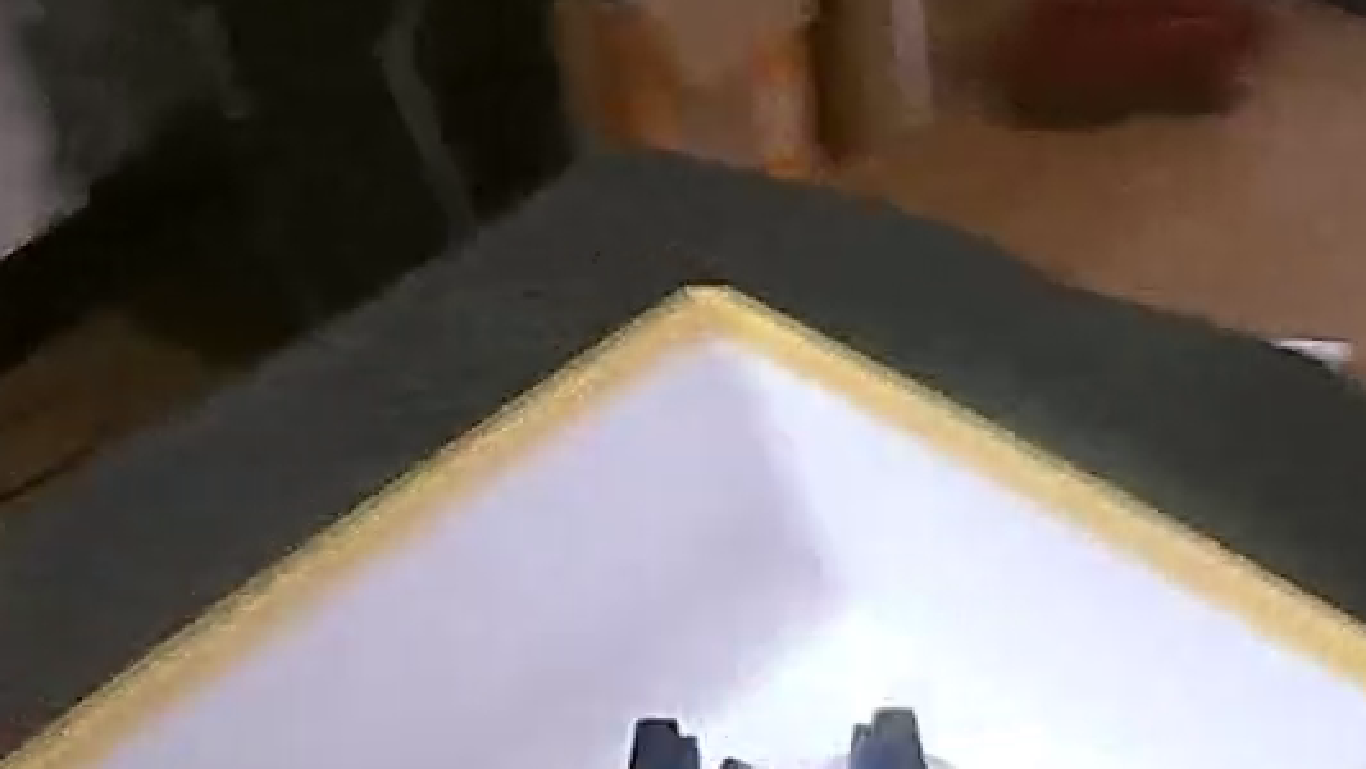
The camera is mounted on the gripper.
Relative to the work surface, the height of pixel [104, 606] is 0 centimetres.
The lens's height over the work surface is 38 centimetres.
